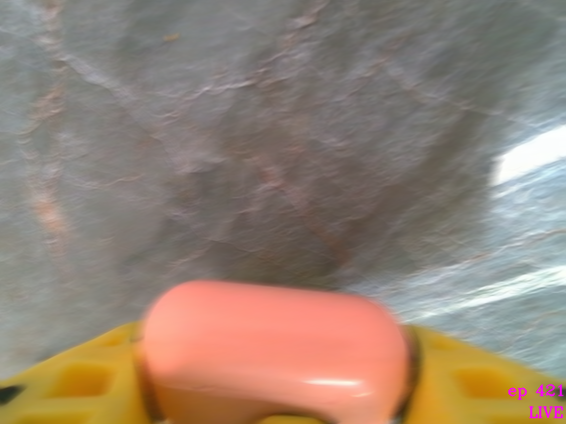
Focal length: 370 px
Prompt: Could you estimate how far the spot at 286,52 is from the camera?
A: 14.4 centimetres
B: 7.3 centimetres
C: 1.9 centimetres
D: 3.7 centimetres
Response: B

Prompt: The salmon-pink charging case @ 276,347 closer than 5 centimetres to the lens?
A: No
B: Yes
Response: A

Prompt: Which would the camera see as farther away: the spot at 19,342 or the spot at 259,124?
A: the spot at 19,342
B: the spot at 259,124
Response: A

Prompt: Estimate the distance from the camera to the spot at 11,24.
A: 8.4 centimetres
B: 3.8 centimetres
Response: A

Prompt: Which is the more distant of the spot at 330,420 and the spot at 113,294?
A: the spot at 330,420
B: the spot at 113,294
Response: B

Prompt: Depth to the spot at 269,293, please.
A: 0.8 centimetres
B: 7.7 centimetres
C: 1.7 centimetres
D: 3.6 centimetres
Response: B

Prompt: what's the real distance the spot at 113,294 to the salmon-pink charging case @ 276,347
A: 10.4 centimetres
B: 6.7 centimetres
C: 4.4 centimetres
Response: A

